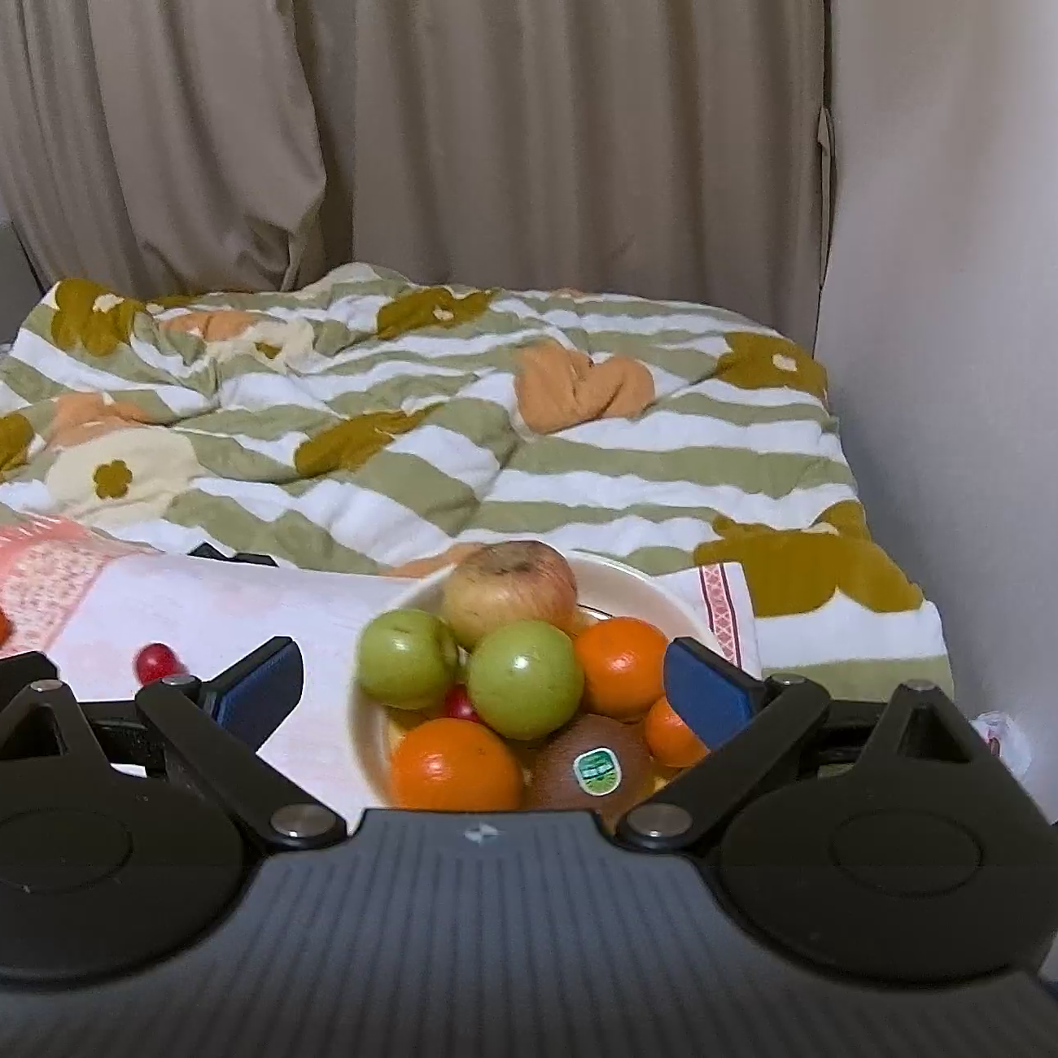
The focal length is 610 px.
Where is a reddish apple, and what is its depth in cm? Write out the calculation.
Pixel: (512, 589)
Edges: (441, 603), (575, 580)
Size in pixels = √((575 − 441)² + (603 − 580)²) = 136 px
True size ≈ 7.1 cm
Depth = focal length × true size / size in pixels = 610 × 7.1 / 136 = 31.8 cm
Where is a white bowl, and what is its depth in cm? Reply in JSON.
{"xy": [642, 583], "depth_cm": 34.2}
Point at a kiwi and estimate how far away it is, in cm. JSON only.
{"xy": [593, 770], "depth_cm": 24.2}
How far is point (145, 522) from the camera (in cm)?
75.5
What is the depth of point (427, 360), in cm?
101.6
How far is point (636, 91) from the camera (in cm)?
103.1
